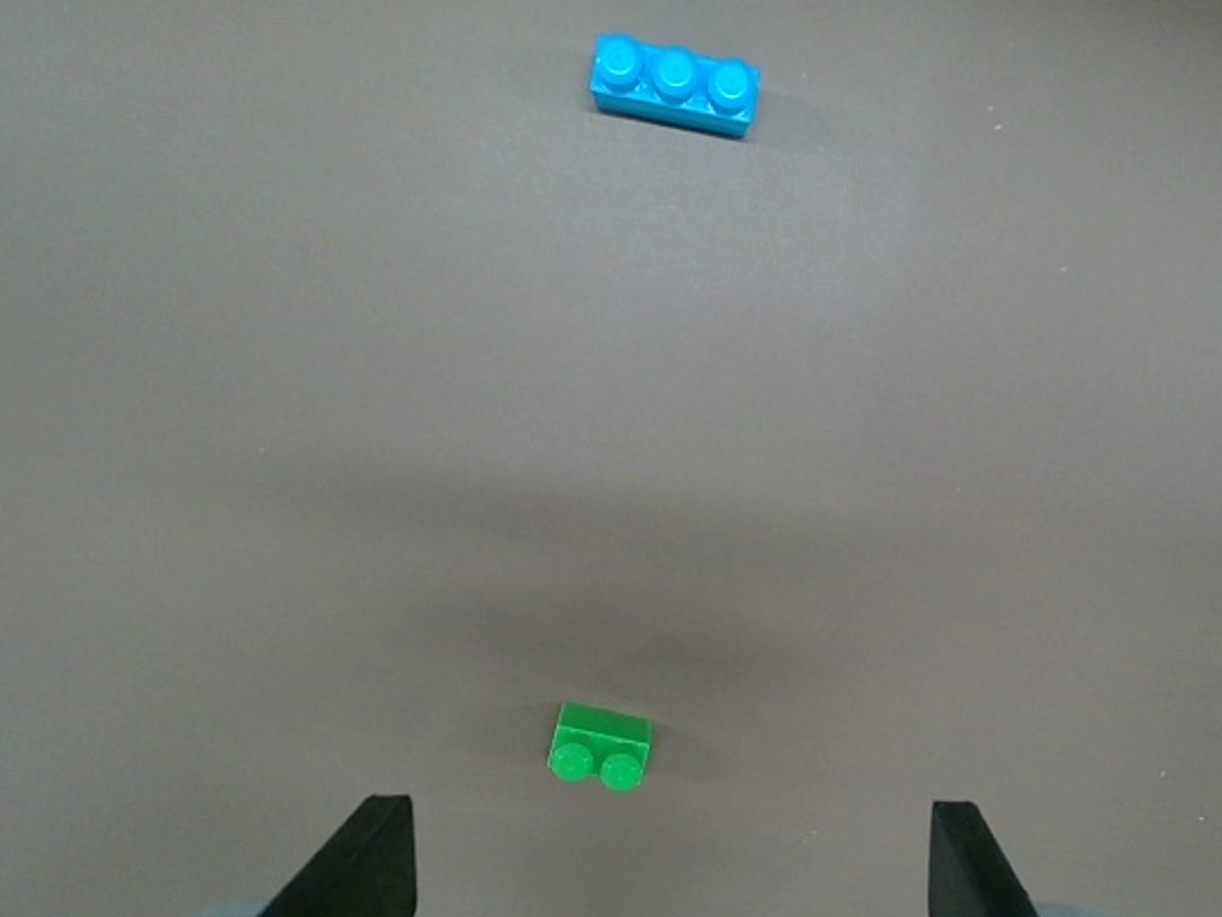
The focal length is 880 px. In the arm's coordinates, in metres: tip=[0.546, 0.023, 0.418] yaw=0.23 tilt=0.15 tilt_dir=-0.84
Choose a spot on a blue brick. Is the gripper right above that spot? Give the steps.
Blue brick: pixel (670, 84)
Spot straight below the gripper: (668, 446)
Error right in the picture ≈ 0.010 m
Error up in the picture ≈ 0.213 m
Picture right, in the arm's axes = (cos(yaw), sin(yaw)) = (cos(0.23), sin(0.23)) = (0.974, 0.228)
Picture up, in the arm's axes = (-sin(yaw), cos(yaw)) = (-0.228, 0.974)
Move = error right · picture right + error up · picture up = 0.010 · (0.974, 0.228) + 0.213 · (-0.228, 0.974) = (-0.039, 0.210) m
Goal = tip + move = (0.546, 0.023) + (-0.039, 0.210) = (0.507, 0.233) m
Length of the move = √((-0.039)² + 0.210²) = 0.214 m
Lined up (within 0.02 m)? 0.214 ≥ 0.02, so no
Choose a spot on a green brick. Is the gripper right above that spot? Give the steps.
Green brick: pixel (596, 741)
Spot straight below the gripper: (668, 446)
Error right in the picture ≈ -0.055 m
Error up in the picture ≈ -0.185 m
Picture right, in the arm's axes = (cos(yaw), sin(yaw)) = (cos(0.23), sin(0.23)) = (0.974, 0.228)
Picture up, in the arm's axes = (-sin(yaw), cos(yaw)) = (-0.228, 0.974)
Move = error right · picture right + error up · picture up = -0.055 · (0.974, 0.228) + (-0.185) · (-0.228, 0.974) = (-0.011, -0.193) m
Goal = tip + move = (0.546, 0.023) + (-0.011, -0.193) = (0.535, -0.170) m
Length of the move = √((-0.011)² + (-0.193)²) = 0.193 m
Lined up (within 0.02 m)? 0.193 ≥ 0.02, so no
